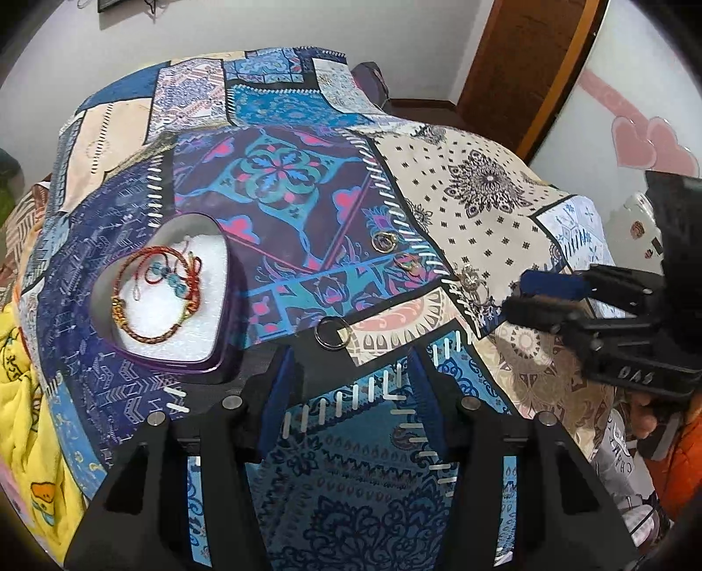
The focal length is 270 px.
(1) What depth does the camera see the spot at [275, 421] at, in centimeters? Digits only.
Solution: 8.1
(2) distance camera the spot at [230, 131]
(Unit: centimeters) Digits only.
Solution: 22.5
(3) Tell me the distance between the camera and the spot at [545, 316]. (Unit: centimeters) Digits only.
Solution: 12.3
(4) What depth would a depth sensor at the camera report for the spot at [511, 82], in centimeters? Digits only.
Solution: 118.2
